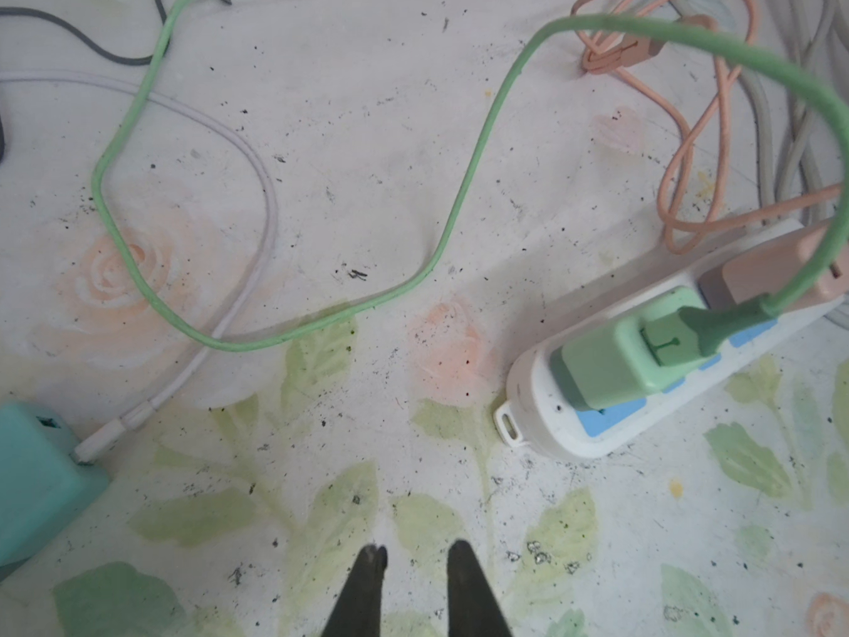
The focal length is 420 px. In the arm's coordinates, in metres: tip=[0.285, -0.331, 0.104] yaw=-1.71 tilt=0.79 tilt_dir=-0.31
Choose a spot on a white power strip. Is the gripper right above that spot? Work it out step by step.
White power strip: pixel (539, 422)
Going straight down, the gripper lands at: (376, 526)
Gap right in the picture ≈ 0.065 m
Gap up in the picture ≈ 0.039 m
Picture right, in the arm's axes = (cos(yaw), sin(yaw)) = (cos(-1.71), sin(-1.71)) = (-0.139, -0.990)
Picture up, in the arm's axes = (-sin(yaw), cos(yaw)) = (0.990, -0.139)
Move = gap right × picture right + gap up × picture up = 0.065 × (-0.139, -0.990) + 0.039 × (0.990, -0.139) = (0.030, -0.070) m
Goal = tip + move = (0.285, -0.331) + (0.030, -0.070) = (0.315, -0.401) m
Distance to move = √(0.030² + (-0.070)²) = 0.076 m
Lined up (within 0.02 m)? 0.076 ≥ 0.02, so no
